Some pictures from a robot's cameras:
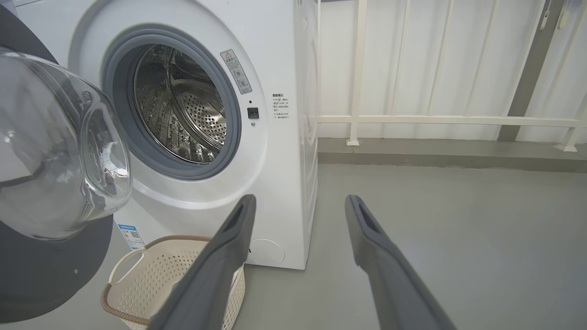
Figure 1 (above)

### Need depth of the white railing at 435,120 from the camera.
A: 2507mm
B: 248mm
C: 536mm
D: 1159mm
D: 1159mm

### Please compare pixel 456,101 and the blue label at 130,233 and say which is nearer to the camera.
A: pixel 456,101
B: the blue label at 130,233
B: the blue label at 130,233

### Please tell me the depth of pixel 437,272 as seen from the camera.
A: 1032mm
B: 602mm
B: 602mm

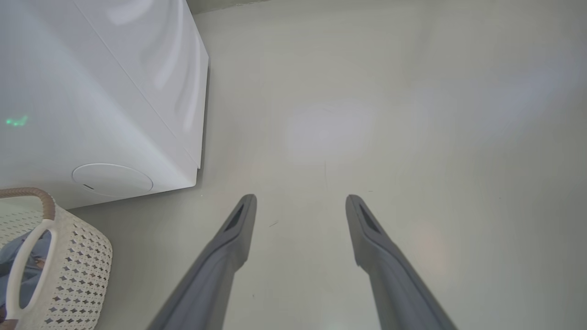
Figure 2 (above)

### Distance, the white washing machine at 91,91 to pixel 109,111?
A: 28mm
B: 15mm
A: 28mm

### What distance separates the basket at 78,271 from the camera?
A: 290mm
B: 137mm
A: 290mm

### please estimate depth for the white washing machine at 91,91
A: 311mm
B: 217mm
B: 217mm

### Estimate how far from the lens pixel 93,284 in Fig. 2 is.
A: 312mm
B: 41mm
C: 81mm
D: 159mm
A: 312mm

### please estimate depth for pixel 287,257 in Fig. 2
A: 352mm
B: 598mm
A: 352mm

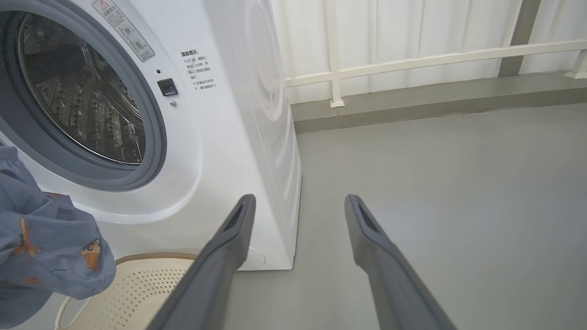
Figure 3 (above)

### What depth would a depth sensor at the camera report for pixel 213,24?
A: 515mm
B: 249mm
B: 249mm

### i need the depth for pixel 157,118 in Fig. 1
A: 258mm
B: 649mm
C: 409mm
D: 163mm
B: 649mm

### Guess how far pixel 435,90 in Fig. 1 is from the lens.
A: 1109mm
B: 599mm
A: 1109mm

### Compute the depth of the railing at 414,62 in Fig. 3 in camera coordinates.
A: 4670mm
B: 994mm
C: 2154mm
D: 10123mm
B: 994mm

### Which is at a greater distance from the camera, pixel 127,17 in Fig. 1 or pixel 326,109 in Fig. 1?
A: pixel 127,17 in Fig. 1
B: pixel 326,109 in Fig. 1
B: pixel 326,109 in Fig. 1

